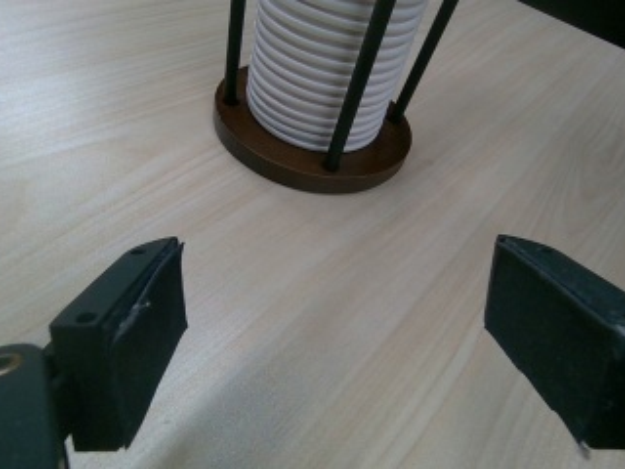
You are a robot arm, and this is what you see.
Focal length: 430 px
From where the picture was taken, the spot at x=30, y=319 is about 13.1 cm away.
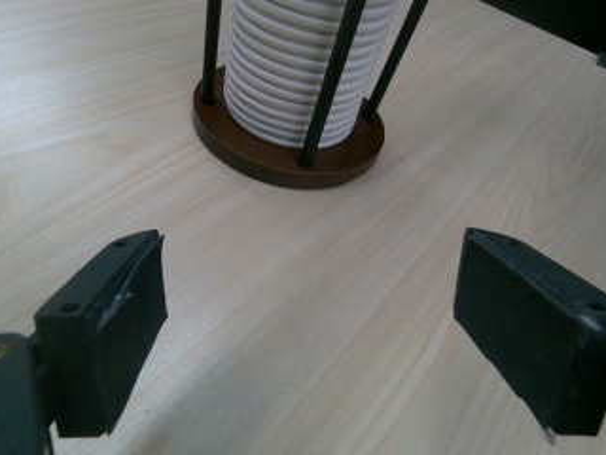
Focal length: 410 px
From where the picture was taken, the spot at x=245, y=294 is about 15.6 cm away.
